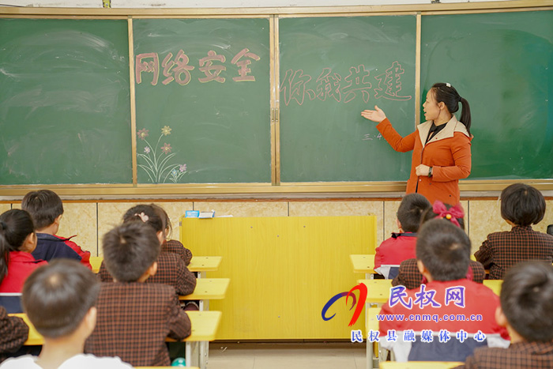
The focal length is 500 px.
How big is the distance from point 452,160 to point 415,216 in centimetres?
99

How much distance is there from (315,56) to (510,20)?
151cm

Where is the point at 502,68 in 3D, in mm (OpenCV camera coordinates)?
(1739, -892, 3805)

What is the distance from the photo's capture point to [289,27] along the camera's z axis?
378 centimetres

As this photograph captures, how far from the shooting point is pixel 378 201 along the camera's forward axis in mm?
3943

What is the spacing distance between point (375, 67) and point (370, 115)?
37cm

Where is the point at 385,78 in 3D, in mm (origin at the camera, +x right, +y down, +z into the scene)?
(840, -813, 3803)

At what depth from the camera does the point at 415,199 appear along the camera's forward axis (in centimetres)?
273

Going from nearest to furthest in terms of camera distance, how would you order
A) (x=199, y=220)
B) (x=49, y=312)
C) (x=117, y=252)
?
(x=49, y=312) → (x=117, y=252) → (x=199, y=220)

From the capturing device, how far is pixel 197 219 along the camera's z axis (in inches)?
135

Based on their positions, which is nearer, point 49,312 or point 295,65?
point 49,312

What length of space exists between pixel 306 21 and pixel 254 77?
22.9 inches

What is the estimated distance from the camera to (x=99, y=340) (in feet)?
5.57

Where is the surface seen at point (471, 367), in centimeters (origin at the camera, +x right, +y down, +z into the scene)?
(52, 49, 132)

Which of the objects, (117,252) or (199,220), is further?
(199,220)

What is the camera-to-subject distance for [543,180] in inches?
151

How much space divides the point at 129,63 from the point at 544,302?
3339mm

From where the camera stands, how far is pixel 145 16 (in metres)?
3.78

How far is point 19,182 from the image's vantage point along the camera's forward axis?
3.92m

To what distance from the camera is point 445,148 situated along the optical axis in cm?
345

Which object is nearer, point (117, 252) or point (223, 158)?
point (117, 252)

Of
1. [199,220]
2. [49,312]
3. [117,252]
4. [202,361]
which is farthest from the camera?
[199,220]

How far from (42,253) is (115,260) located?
94 cm
